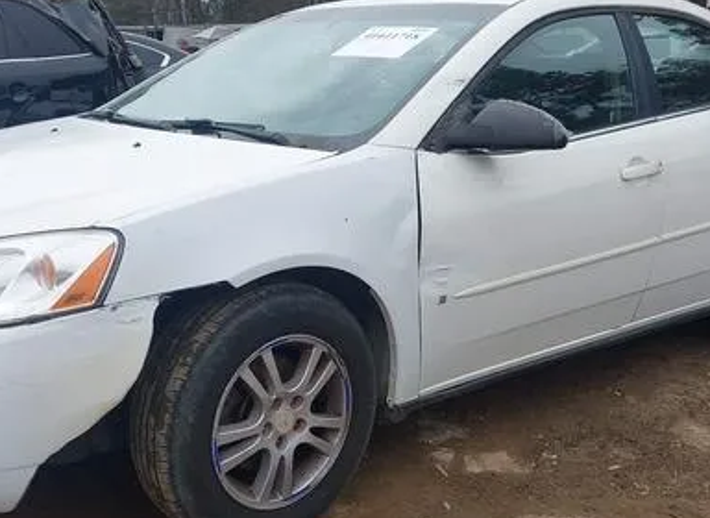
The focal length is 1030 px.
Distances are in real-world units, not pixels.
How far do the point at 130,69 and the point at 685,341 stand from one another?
4112mm

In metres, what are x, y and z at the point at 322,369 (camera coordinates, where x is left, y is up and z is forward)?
(0.09, -0.31, 2.85)

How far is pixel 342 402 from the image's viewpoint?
9.57 ft

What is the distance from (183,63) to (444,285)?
166cm

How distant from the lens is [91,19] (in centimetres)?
690

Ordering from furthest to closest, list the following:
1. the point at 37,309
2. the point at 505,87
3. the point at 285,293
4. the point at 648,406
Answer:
the point at 648,406 → the point at 505,87 → the point at 285,293 → the point at 37,309

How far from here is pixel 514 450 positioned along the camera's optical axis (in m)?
3.54

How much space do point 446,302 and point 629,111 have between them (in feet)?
3.78

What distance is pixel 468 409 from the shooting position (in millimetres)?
3867

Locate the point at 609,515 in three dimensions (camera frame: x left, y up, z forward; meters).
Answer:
(-0.76, -0.77, 3.11)

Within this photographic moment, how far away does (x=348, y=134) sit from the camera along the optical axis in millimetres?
3049

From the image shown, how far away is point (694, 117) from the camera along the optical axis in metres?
3.96

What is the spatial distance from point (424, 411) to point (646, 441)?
79cm

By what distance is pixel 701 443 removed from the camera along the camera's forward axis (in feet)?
12.1

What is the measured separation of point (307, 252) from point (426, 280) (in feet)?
1.49

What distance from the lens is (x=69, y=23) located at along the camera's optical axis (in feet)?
22.0

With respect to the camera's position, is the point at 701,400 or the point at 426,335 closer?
the point at 426,335

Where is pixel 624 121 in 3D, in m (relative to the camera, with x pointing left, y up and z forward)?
(-0.94, 0.48, 3.71)

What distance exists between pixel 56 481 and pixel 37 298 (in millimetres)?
1027

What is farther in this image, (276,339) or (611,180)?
(611,180)

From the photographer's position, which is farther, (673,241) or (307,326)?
(673,241)

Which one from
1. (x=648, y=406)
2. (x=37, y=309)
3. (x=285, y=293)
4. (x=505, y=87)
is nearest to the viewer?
(x=37, y=309)

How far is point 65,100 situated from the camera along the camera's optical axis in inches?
258
